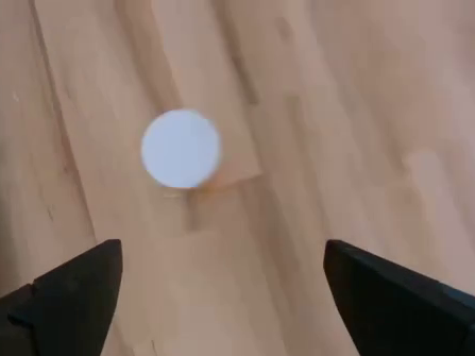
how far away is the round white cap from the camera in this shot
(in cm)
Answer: 19.5 cm.
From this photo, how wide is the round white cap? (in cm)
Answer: 4.4 cm.
